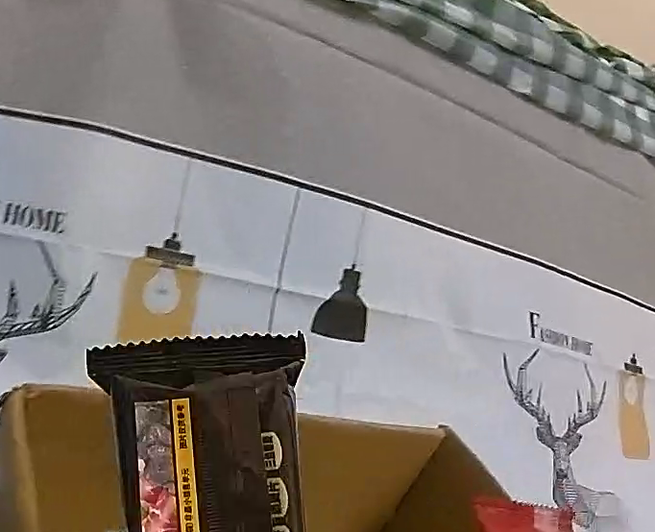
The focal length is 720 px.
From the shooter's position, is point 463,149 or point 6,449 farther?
point 463,149

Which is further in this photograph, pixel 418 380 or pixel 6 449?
pixel 418 380

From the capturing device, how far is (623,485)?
78.8 centimetres

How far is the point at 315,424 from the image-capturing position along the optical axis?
15.54 inches

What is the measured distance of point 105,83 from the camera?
0.524 meters

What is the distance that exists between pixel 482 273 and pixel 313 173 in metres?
0.221

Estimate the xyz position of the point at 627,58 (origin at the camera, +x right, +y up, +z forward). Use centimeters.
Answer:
(41.1, 29.2, 88.6)

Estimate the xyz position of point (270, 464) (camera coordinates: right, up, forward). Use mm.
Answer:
(-11, -38, 132)

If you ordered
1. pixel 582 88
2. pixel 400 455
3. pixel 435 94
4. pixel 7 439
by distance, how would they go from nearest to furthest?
pixel 7 439 → pixel 400 455 → pixel 435 94 → pixel 582 88

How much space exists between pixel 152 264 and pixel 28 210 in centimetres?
10.8

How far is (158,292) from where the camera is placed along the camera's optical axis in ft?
1.844

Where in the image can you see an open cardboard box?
(41, 498)

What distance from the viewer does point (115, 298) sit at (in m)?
0.543

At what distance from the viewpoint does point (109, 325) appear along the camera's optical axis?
21.30 inches

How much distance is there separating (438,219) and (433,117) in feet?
0.328

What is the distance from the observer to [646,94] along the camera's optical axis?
0.873 metres

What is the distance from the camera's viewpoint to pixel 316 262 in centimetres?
63.2

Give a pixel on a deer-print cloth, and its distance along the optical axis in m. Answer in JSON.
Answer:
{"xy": [147, 278], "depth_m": 0.556}

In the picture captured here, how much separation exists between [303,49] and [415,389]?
1.093ft
